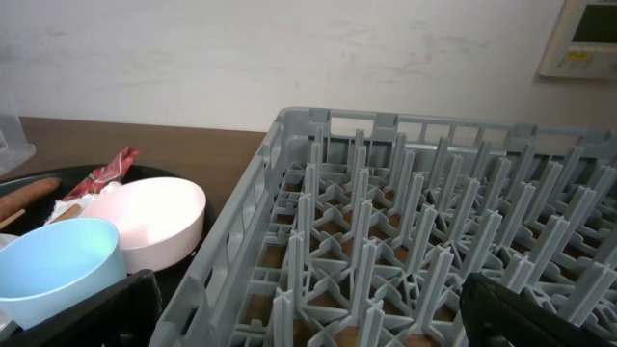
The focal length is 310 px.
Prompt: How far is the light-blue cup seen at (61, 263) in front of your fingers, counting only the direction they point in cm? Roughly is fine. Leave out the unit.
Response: 12

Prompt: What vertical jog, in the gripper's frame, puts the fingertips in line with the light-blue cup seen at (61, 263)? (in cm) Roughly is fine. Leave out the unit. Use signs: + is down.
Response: 9

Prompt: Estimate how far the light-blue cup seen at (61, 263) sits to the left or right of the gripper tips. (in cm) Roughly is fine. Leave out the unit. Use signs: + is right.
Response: -19

